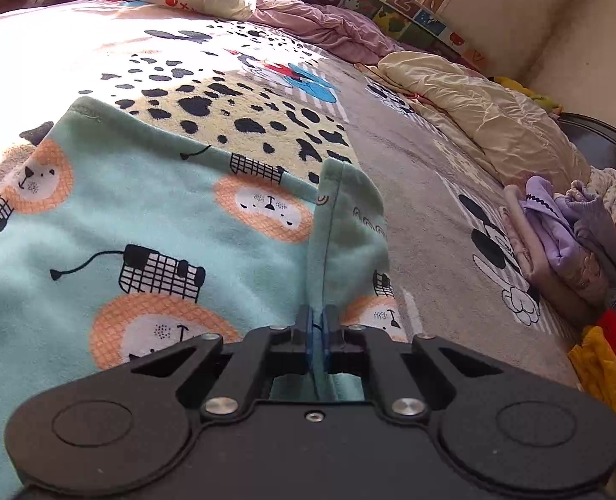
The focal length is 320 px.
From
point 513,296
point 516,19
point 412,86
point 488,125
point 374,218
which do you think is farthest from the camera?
point 516,19

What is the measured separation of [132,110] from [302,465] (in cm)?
27.4

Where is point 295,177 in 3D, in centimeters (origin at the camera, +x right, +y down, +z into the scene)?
(-0.9, -5.2, 22.4)

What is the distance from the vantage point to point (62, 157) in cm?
13.6

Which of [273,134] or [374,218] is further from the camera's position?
[273,134]

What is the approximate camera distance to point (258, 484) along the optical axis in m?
0.042

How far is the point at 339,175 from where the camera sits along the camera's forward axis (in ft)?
0.635

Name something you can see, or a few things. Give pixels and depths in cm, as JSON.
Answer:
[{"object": "plush spotted blanket", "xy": [237, 108], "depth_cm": 29.4}]

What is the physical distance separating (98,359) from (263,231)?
116 millimetres

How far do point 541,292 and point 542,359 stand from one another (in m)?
0.141

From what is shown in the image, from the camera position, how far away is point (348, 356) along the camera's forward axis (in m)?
0.098

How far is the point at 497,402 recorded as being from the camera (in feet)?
0.182

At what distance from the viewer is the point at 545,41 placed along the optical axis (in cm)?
115.9

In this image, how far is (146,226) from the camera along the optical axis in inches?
5.67

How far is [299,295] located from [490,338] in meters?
0.189

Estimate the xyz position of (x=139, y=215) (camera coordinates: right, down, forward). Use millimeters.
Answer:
(-88, -18, 146)

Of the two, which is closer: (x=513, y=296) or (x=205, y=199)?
(x=205, y=199)

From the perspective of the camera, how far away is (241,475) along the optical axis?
0.144ft
